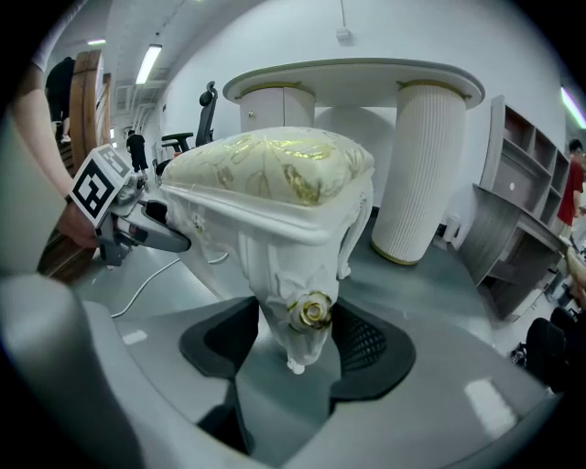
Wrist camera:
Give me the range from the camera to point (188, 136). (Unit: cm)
I'd say 75.4 cm.
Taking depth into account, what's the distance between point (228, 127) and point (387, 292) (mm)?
My estimate is 1885 mm.
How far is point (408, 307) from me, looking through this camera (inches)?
Depth: 13.9 in.
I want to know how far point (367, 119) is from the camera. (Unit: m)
Looks like 0.667 m.
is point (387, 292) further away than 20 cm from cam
Yes.
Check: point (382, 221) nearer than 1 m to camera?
Yes.
